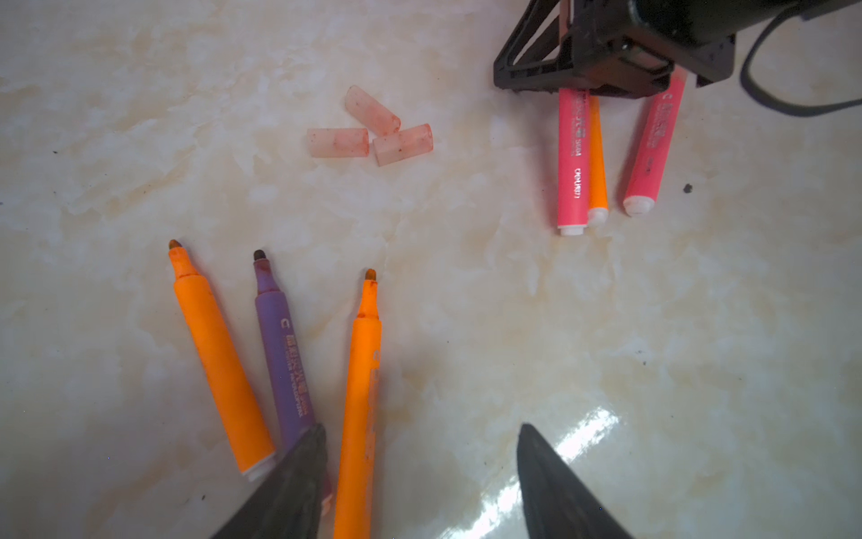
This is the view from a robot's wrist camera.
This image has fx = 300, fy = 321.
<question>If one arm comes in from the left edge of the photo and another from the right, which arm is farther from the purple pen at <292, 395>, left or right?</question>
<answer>Right.</answer>
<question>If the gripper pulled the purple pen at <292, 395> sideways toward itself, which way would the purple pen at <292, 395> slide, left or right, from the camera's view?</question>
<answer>Right.</answer>
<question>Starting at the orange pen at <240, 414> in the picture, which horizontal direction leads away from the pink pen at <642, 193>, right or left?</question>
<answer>Left.</answer>
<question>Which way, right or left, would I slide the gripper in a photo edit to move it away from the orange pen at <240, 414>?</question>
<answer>Right.</answer>
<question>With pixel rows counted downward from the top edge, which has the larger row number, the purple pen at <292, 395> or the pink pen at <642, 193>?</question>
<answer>The purple pen.</answer>
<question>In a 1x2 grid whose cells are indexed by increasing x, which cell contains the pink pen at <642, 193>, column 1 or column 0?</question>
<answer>Column 1.</answer>
